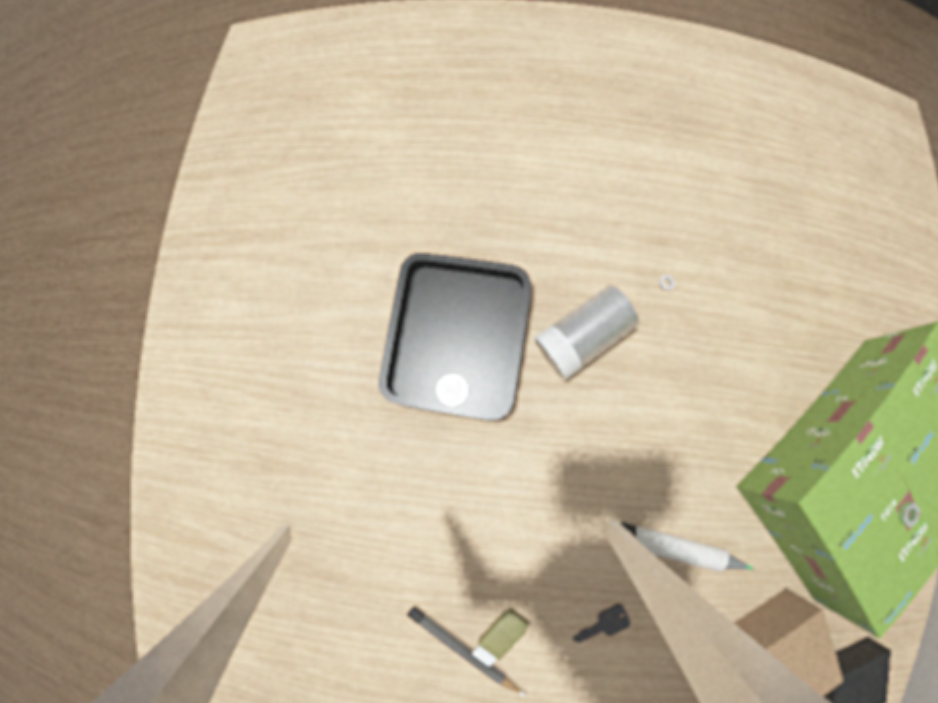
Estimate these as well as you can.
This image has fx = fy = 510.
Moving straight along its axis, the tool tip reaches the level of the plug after 5.9in.
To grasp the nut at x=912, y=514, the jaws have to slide right.
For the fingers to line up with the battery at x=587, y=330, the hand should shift 3.3in to the right.
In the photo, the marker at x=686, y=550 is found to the right of the gripper.
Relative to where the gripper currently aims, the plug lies 1.3in to the right and 6.0in down.
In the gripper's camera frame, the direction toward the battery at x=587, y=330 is up.
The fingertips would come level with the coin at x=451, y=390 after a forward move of 8.0in.
